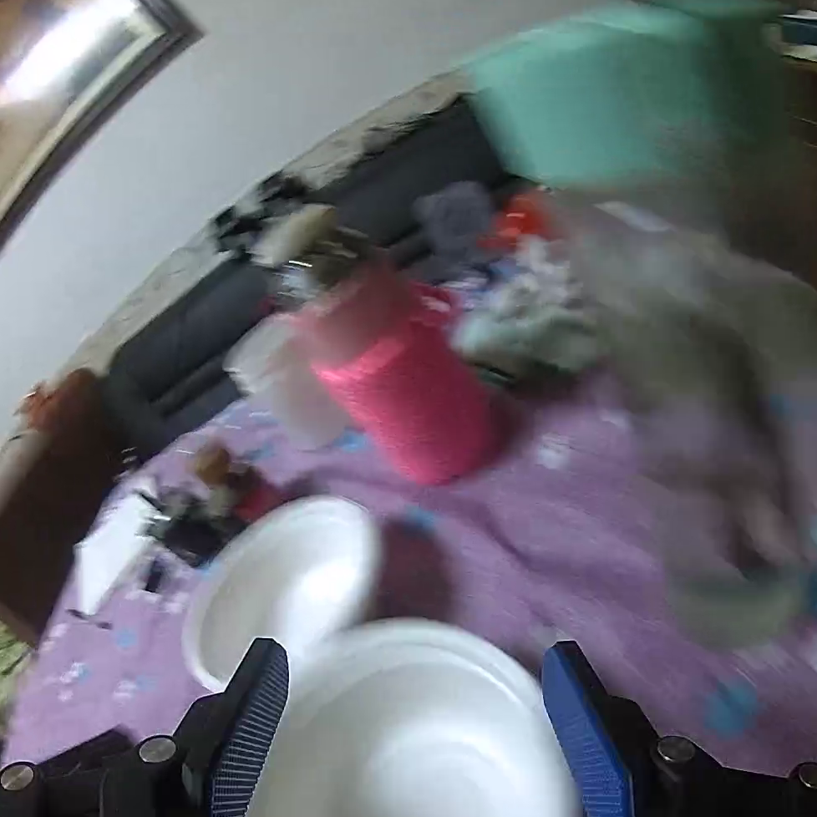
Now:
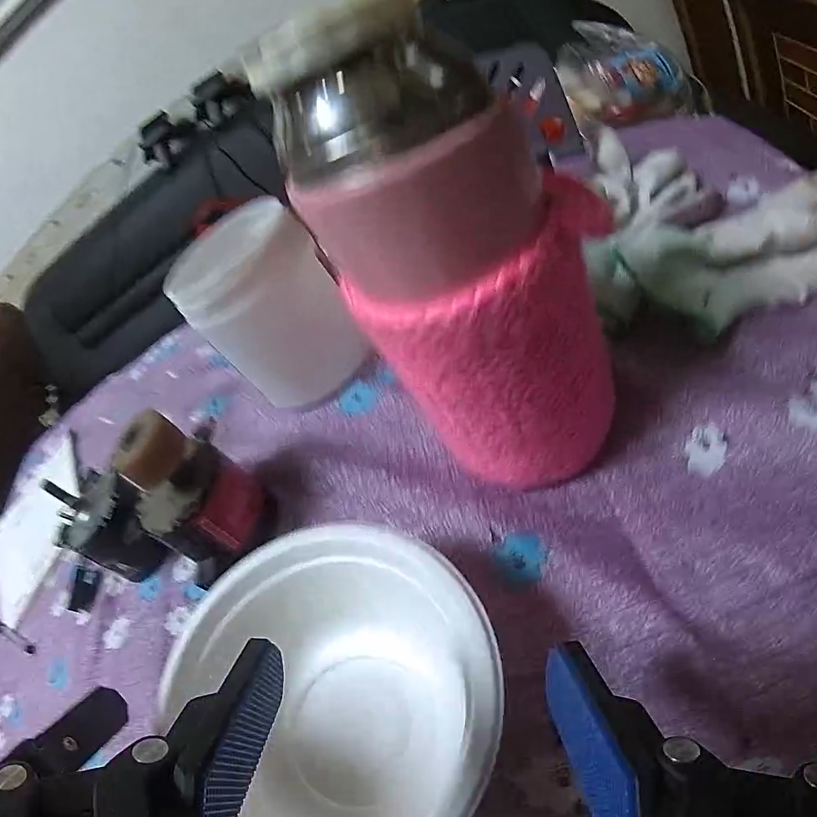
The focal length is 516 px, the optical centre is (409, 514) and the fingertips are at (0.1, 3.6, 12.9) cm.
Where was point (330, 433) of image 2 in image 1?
[333, 463]
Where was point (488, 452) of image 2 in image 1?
[404, 458]
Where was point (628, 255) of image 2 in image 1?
[524, 332]
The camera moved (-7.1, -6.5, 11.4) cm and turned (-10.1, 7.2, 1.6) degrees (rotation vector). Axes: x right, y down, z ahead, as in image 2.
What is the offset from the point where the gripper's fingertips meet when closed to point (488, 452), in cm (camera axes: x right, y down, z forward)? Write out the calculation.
Same point in image 1: (404, 458)
Lens distortion: small
Without the rotation = (404, 458) rotated by (10.1, -7.2, -1.6) degrees = (334, 363)
Shift in x = 334 - 488 = -154 px
Pixels from centre = 334 - 409 = -75 px
Depth = (focal length * move right - pixels from centre * move ahead) / shift = (516 * (-7.1) - (-75) * 11.4) / (-154) = (-3663.6 - (-855)) / (-154) = -2808.6 / (-154) = 18.2 cm
Right of the camera = (x - centre x) * depth / focal length = (488 - 409) * 18.2 / 516 = 2.8 cm
Down from the camera = (y - centre y) * depth / focal length = (452 - 514) * 18.2 / 516 = -2.2 cm
Offset = (right, down, depth) - fingertips = (2.8, -2.2, 18.2) - (0.1, 3.6, 12.9) = (2.7, -5.8, 5.3) cm
Is that point where the fingertips would close? no
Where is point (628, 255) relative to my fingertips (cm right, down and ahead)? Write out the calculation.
Same point in image 1: (524, 332)
Lens distortion: too large to triangulate
Depth ≈ 20.4 cm
Right of the camera ≈ 10.3 cm
Down from the camera ≈ -12.2 cm
Offset = (right, down, depth) - fingertips = (10.3, -12.2, 20.4) - (0.1, 3.6, 12.9) = (10.2, -15.8, 7.5) cm
Is that point where the fingertips would close? no
